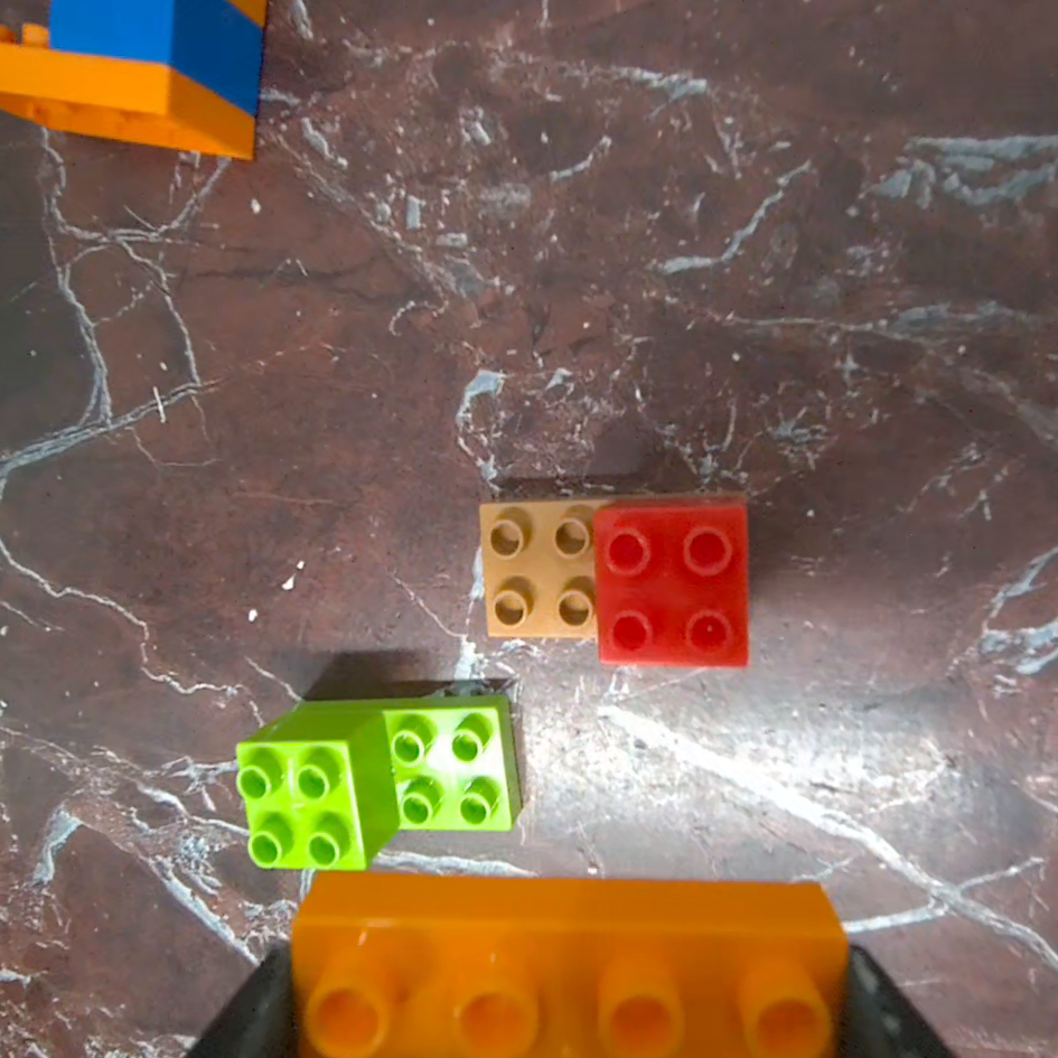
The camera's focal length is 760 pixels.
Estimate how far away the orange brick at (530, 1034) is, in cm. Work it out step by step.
True span ≈ 5.9 cm
Endpoints: (300, 1028), (835, 1043)
Span in pixels = √((835 - 300)² + (1043 - 1028)²) = 535 px
Depth = focal length · true span / span in pixels = 760 · 5.9 / 535 = 8.4 cm
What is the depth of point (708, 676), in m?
0.19
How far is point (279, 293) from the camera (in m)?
0.20
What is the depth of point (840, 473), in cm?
17.4
